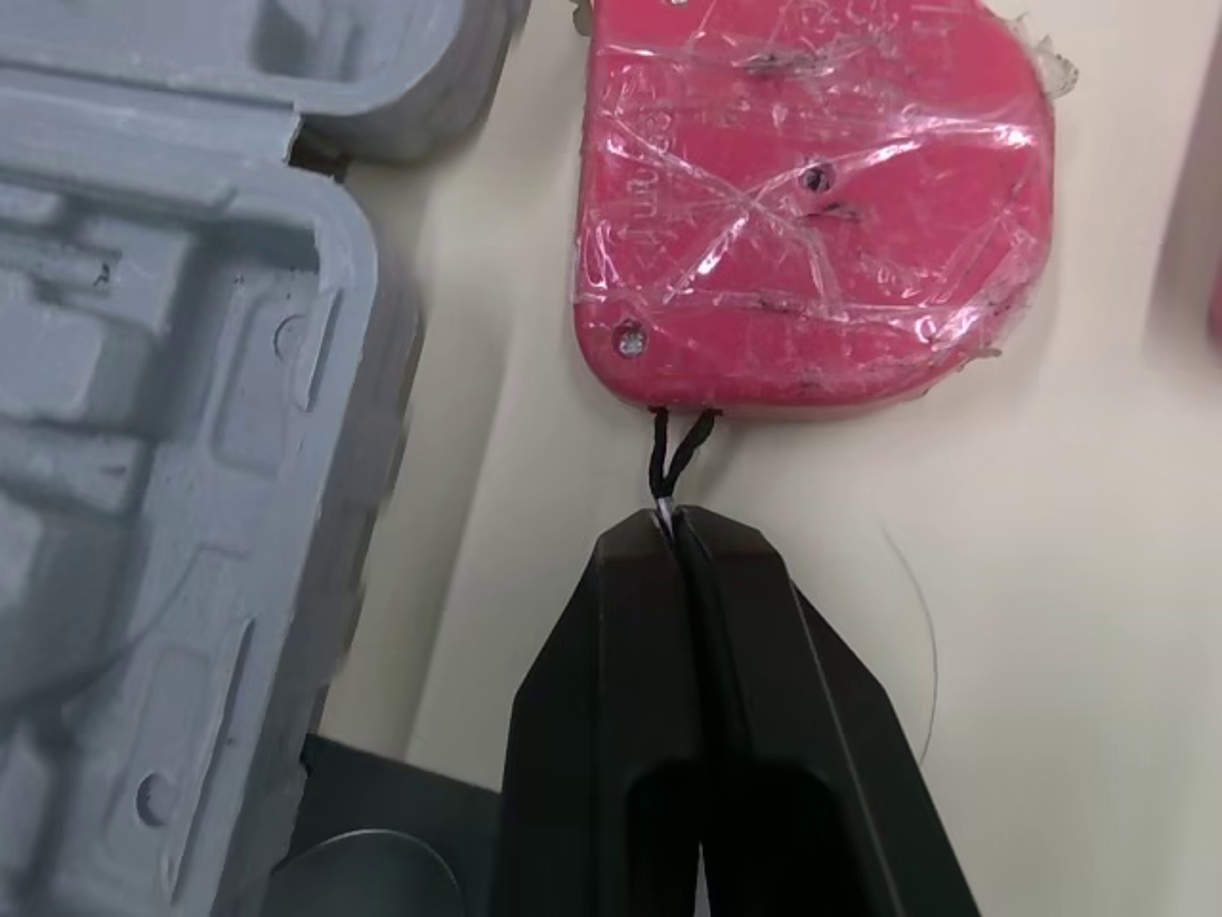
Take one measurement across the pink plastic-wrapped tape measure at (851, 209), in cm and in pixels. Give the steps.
Physical size ≈ 5.8 cm
Endpoints: (577, 209), (1053, 209)
Apparent size = 1053 - 577 = 476 px
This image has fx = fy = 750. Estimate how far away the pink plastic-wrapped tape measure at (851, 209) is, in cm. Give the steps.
Distance from the camera = focal length * physical size / apparent size = 750 * 5.8 / 476 = 9.1 cm
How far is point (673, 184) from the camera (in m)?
0.093
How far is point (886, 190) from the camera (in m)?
0.091
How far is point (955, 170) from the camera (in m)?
0.090
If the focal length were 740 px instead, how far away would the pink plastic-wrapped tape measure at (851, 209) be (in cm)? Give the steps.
Distance from the camera = focal length * physical size / apparent size = 740 * 5.8 / 476 = 9.0 cm
